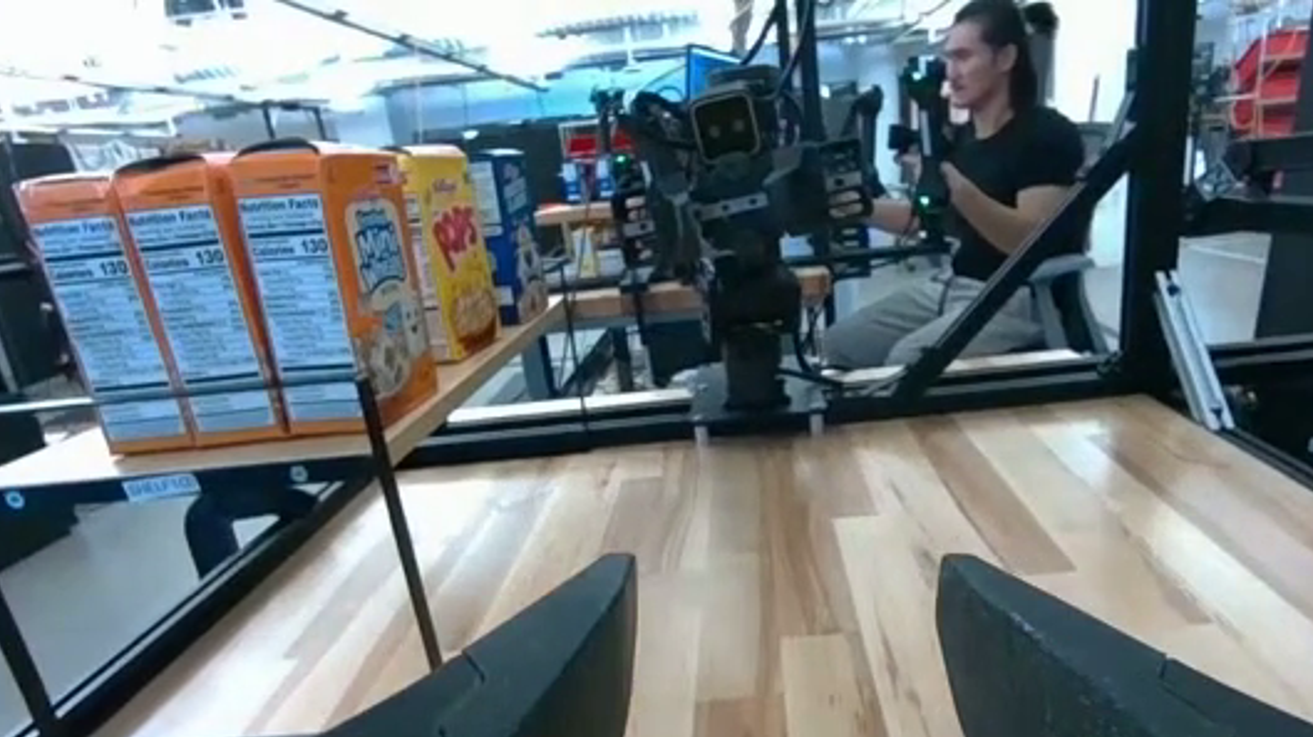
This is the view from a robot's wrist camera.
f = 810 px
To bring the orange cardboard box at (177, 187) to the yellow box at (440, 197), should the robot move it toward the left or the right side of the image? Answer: Right.
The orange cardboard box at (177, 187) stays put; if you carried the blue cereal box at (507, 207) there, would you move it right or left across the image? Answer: Left.
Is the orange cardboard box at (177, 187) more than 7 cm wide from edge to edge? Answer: No.
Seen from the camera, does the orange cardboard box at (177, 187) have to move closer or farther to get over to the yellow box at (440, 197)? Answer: Farther.
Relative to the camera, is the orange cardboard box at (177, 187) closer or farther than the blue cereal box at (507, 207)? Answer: Closer.
